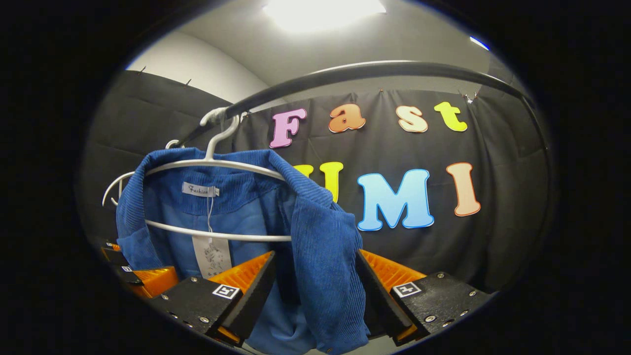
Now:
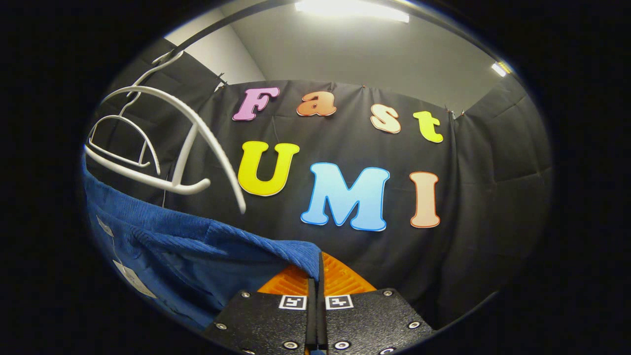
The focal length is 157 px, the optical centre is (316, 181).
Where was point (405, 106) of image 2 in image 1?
[424, 101]
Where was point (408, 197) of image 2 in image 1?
[448, 190]
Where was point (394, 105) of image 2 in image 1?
[414, 103]
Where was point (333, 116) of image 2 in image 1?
[364, 127]
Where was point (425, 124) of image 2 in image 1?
[447, 115]
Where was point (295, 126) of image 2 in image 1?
[332, 144]
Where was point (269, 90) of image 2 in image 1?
[296, 113]
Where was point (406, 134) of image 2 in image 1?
[434, 130]
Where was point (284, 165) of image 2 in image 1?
[332, 183]
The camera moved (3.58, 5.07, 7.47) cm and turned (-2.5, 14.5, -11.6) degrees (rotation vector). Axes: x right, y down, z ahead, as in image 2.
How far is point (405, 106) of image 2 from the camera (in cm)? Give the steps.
Same point in image 1: (424, 101)
Lens distortion: too large to triangulate
Depth ~ 75.6 cm
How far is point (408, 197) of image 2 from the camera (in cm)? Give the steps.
Same point in image 1: (448, 190)
Lens distortion: too large to triangulate
Depth ~ 59.2 cm
